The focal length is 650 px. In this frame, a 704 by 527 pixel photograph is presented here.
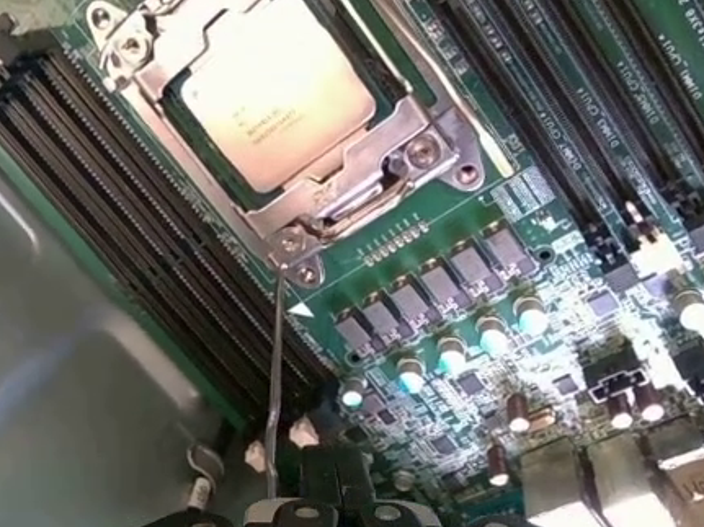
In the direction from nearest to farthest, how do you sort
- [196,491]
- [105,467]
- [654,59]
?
[654,59] < [105,467] < [196,491]

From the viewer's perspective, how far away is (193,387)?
0.231m

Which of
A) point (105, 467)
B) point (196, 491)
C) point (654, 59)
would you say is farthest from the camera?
point (196, 491)

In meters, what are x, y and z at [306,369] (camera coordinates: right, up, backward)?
(-0.015, -0.035, -0.213)

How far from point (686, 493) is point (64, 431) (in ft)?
0.601

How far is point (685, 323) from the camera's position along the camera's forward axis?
0.601 feet

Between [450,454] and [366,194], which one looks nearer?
[366,194]

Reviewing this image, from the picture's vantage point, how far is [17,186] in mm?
203

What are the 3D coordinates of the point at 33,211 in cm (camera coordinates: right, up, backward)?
(-10.6, 1.8, -20.5)

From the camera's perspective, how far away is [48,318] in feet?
0.632

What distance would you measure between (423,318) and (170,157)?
9.2 centimetres

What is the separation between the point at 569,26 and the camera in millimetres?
161

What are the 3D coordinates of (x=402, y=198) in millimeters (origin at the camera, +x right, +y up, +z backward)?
(14, 18, -180)

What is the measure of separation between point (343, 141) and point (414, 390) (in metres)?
0.082

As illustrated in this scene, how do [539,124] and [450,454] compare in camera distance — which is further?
[450,454]

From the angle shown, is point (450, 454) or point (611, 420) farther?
point (450, 454)

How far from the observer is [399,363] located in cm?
21.0

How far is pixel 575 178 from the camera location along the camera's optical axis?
176 mm

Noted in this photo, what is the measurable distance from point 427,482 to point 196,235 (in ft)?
0.393

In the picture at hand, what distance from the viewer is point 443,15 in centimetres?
16.4

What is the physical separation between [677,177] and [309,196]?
94 mm

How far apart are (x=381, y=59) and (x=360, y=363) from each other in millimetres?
97

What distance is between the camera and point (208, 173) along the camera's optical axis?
18.5cm
